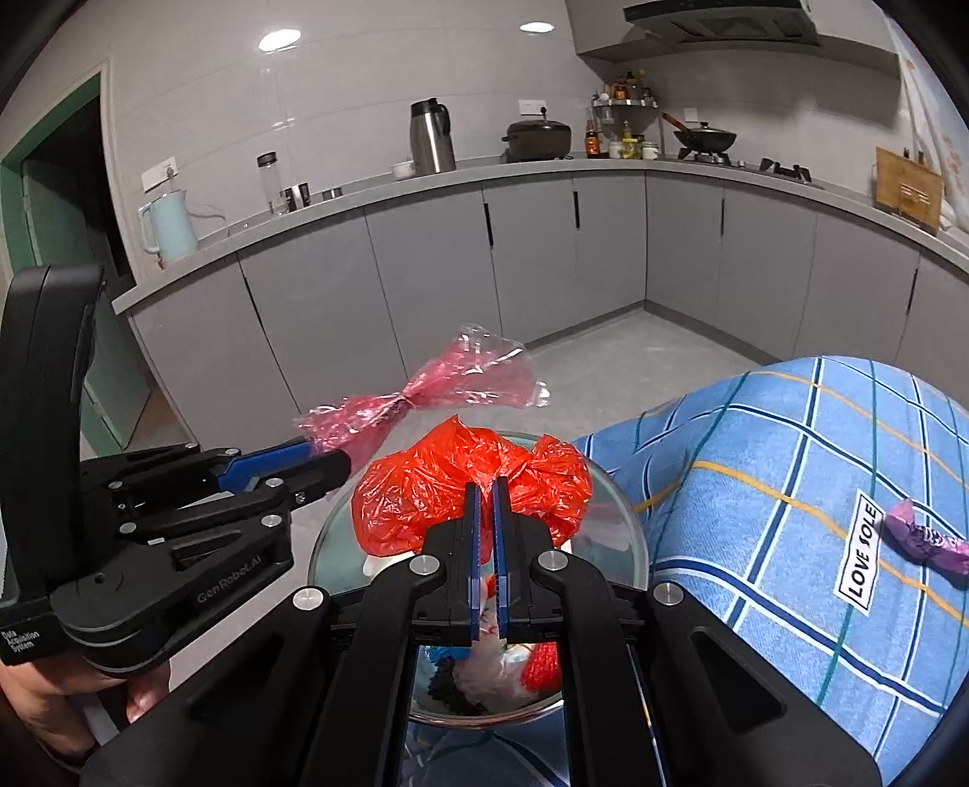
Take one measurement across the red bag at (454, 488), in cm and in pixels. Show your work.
Actual size ≈ 9.1 cm
Endpoints: (359, 482), (591, 497)
Size in the image = √((591 − 359)² + (497 − 482)²) = 232 px
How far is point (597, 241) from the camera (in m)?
1.420
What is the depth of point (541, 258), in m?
1.336
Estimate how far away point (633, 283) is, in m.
1.634
